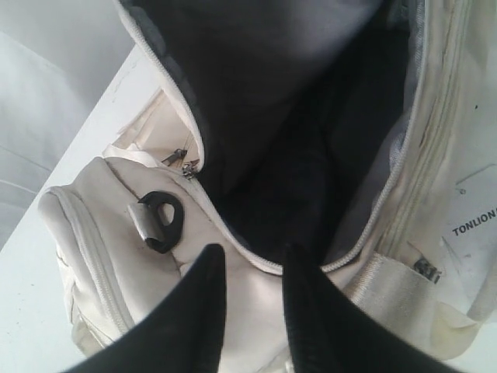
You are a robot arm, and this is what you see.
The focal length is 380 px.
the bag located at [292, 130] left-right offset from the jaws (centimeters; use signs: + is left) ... -4.6
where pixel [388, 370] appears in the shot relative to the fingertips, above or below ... below
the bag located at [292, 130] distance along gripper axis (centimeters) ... 29.3
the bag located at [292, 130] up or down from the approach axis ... down
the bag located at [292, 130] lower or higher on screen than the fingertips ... higher
